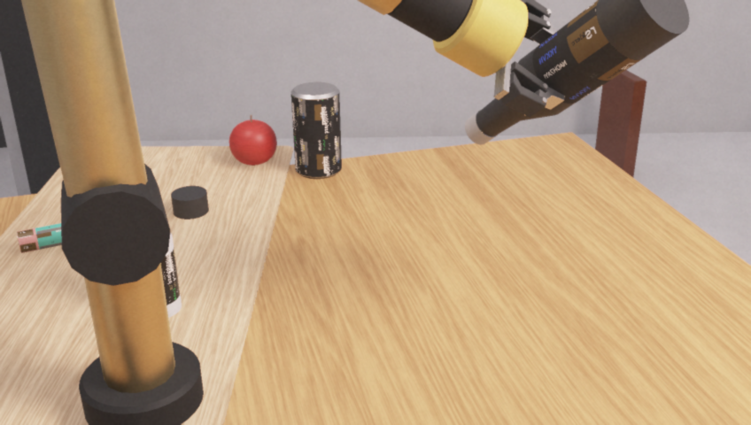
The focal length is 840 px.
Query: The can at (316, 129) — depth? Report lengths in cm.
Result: approximately 113.0 cm
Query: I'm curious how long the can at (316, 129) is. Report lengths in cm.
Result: approximately 13.1 cm
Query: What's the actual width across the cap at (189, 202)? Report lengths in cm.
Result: approximately 4.4 cm
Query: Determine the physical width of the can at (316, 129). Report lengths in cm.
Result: approximately 6.4 cm
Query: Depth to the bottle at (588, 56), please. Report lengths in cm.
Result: approximately 67.4 cm
